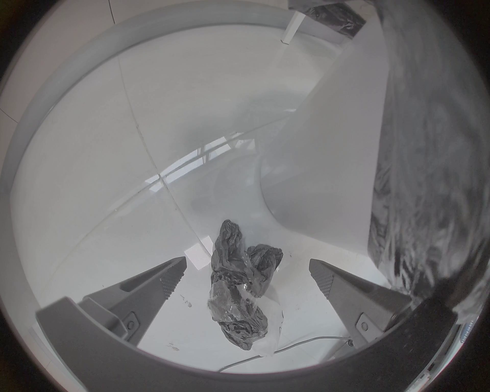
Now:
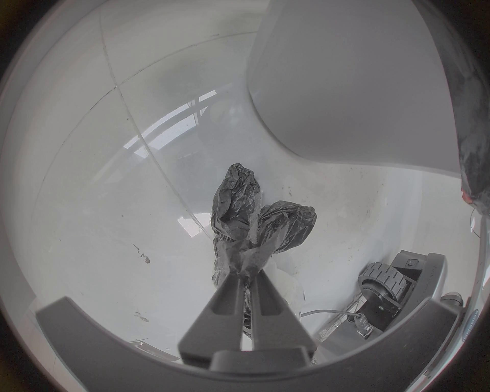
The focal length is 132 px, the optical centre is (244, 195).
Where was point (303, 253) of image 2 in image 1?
[302, 294]
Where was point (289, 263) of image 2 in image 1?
[292, 302]
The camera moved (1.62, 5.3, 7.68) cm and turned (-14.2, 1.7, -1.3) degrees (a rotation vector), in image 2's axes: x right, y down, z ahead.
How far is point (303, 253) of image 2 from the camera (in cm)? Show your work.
Match in image 1: (302, 294)
Lens distortion: too large to triangulate
Estimated depth ~ 17.6 cm
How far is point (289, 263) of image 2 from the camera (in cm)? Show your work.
Match in image 1: (292, 302)
Lens distortion: too large to triangulate
Estimated depth ~ 17.2 cm
